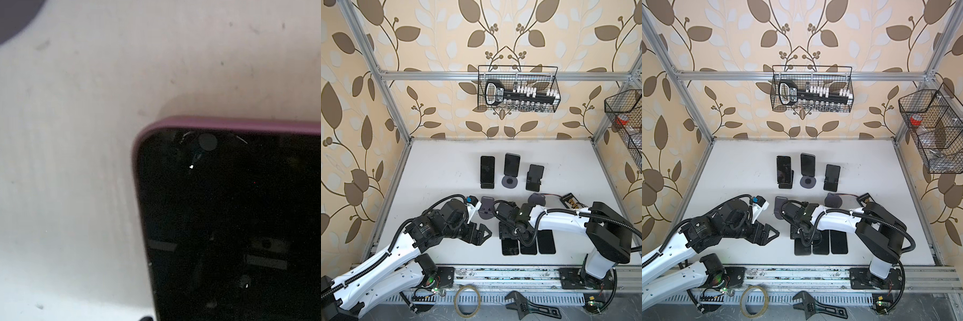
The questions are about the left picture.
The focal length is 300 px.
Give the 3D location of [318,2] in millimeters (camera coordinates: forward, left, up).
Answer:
(62, -35, 35)

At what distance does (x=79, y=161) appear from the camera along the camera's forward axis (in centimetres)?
10.8

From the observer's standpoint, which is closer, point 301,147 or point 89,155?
point 301,147

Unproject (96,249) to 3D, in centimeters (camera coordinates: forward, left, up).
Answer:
(11.7, 1.9, -2.9)

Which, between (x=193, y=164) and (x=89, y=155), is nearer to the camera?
(x=193, y=164)

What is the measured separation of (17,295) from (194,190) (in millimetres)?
93

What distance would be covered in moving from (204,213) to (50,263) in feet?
0.226

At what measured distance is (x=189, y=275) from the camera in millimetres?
93

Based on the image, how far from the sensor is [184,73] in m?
0.083

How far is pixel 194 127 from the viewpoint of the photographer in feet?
0.255

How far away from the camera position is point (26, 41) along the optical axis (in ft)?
0.333

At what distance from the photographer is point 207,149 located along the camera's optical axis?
7.7 cm

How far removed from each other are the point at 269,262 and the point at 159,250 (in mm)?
33

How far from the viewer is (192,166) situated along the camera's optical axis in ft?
0.265

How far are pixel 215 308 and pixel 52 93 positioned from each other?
0.250 ft

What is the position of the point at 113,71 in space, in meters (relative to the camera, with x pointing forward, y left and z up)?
(0.092, 0.011, 0.023)

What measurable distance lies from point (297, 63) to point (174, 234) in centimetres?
5.6

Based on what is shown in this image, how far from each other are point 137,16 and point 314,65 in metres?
0.047

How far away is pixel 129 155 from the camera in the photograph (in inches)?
3.90

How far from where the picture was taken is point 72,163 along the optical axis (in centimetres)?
10.9

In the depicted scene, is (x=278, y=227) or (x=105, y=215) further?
(x=105, y=215)
